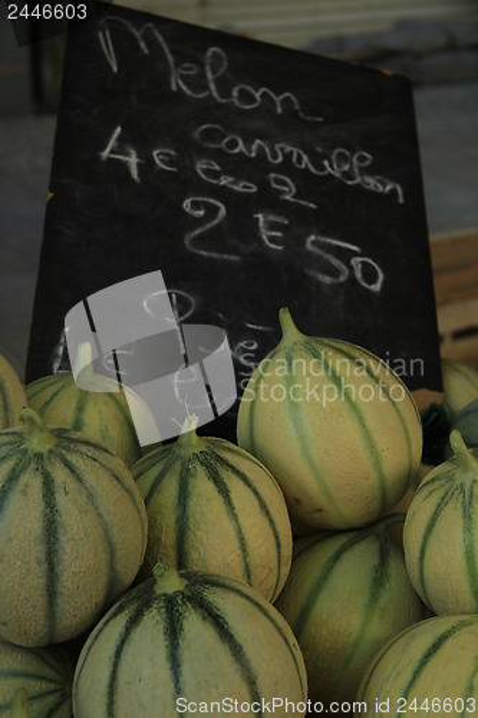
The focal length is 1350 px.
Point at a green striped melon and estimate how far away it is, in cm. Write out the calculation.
Position in the image: (332, 430)
Opposite edges: (280, 312), (383, 513)
Size in the image = √((383 − 280)² + (513 − 312)²) = 226 px
True size ≈ 15.7 cm
Distance = focal length × true size / size in the image = 1350 × 15.7 / 226 = 93.8 cm
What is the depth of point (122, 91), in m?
1.238
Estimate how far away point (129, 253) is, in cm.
117.1
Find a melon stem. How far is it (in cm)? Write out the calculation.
Position in the image: (462, 453)
Opposite edges: (452, 430), (475, 474)
Size in the image = √((475 − 452)² + (474 − 430)²) = 50 px
True size ≈ 3.2 cm
Distance = focal length × true size / size in the image = 1350 × 3.2 / 50 = 86.4 cm
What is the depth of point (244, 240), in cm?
119.9
